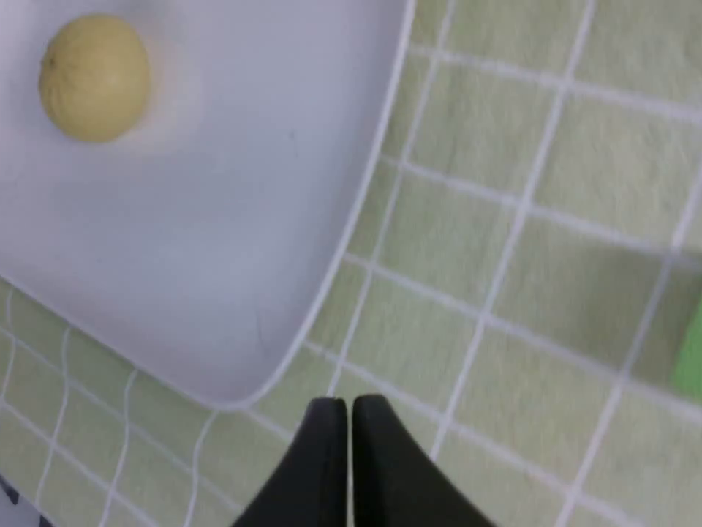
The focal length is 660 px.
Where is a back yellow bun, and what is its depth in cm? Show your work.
Pixel: (96, 63)
Endpoints: (39, 77), (148, 77)
Size in pixels = 148 - 39 = 109 px
Physical size ≈ 4.7 cm
Distance from the camera = focal length × physical size / size in pixels = 660 × 4.7 / 109 = 28.5 cm
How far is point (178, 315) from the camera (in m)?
0.307
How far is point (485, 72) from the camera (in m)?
0.237
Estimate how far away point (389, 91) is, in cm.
23.4
